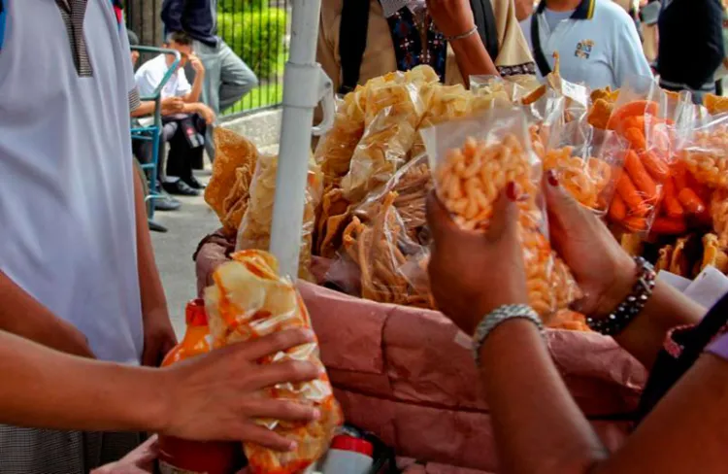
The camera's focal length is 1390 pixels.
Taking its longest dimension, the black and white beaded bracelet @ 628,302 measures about 9 cm.
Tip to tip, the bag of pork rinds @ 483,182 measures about 21 cm.
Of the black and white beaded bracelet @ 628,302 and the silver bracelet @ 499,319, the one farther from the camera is the black and white beaded bracelet.
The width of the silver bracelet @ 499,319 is 6 cm.
